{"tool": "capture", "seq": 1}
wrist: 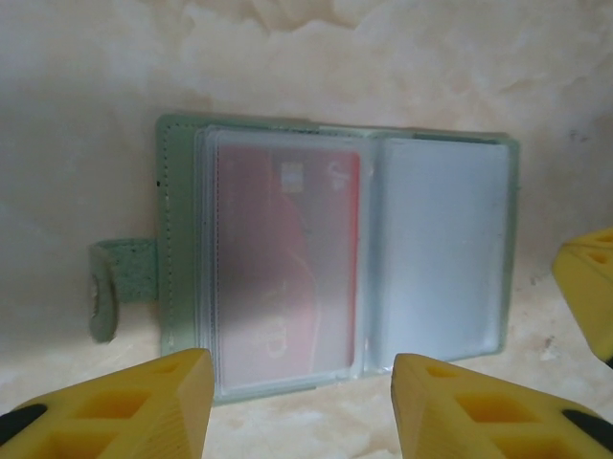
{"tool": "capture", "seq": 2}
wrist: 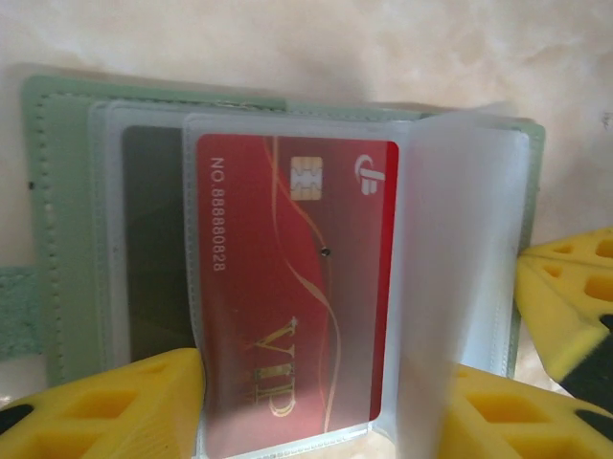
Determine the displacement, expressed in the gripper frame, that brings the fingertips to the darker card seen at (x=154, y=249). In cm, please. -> left by 3.5 centimeters / up by 3.0 centimeters / forward by 0.7 centimeters
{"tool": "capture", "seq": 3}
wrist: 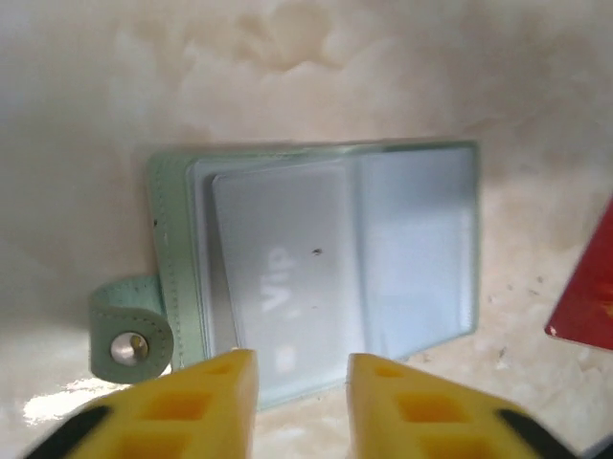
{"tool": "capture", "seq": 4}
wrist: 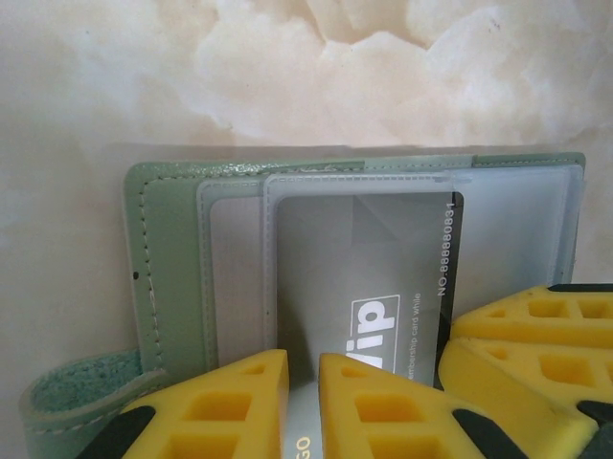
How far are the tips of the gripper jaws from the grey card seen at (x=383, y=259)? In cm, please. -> 3.5 centimeters
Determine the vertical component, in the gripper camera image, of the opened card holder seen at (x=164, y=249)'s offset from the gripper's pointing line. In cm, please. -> up by 3.4 centimeters
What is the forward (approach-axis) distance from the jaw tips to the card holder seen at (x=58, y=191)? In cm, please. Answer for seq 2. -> 0.7 centimeters
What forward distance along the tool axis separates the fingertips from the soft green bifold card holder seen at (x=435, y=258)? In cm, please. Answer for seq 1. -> 7.1 centimeters
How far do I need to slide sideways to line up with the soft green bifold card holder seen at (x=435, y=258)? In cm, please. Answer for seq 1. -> right by 5.7 centimeters
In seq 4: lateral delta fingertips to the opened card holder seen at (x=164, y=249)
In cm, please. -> left by 2.9 centimeters
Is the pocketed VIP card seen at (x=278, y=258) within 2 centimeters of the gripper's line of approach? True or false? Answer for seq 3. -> true
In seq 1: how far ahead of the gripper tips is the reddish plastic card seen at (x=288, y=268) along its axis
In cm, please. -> 5.0 centimeters
